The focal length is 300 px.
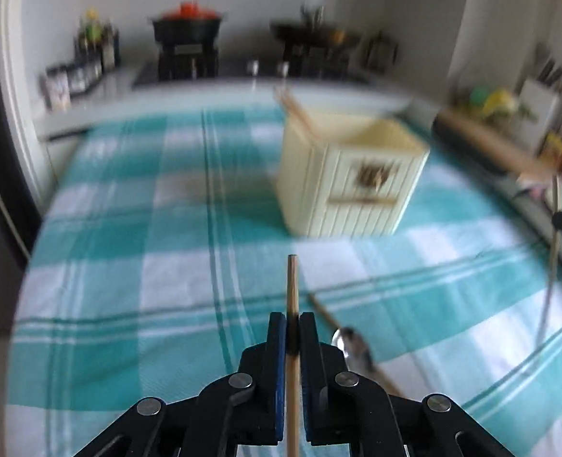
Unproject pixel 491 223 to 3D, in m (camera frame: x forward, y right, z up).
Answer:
(0.455, 0.393, 0.016)

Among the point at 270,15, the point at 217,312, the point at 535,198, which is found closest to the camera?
the point at 217,312

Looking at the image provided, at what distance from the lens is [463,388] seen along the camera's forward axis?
0.740 feet

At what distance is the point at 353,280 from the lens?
32.3 centimetres

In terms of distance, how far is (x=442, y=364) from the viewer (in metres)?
0.25

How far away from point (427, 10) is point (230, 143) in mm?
993

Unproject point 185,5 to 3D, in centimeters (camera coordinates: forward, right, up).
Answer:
(67.7, -29.2, 67.5)

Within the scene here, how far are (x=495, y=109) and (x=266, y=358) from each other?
1054mm

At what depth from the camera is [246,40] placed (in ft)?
3.38

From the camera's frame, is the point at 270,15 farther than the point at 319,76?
Yes

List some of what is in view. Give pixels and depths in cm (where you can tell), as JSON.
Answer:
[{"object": "teal checked cloth", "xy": [157, 264], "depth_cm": 30.9}, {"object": "thin wooden chopstick", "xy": [292, 283]}, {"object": "cream ribbed utensil holder", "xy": [354, 177], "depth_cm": 31.2}, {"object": "metal spoon", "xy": [352, 344], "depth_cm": 24.1}]

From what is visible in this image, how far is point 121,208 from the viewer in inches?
14.66

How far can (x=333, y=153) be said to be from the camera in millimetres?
289

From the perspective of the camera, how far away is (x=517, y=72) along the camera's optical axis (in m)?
0.69

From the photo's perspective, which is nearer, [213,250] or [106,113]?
[213,250]

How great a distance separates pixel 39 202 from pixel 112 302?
0.54m

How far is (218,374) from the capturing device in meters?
0.23

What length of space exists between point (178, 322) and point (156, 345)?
0.104 ft
